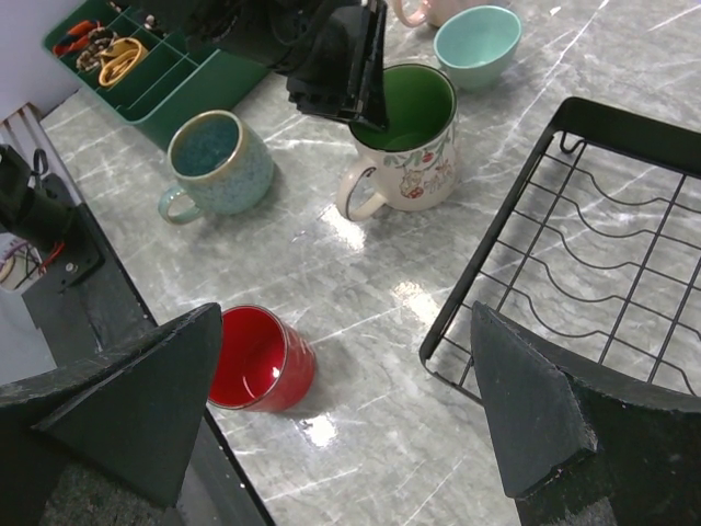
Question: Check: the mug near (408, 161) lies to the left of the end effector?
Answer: Nope.

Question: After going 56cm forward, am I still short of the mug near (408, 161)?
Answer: Nope.

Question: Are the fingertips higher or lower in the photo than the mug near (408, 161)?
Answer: Lower.

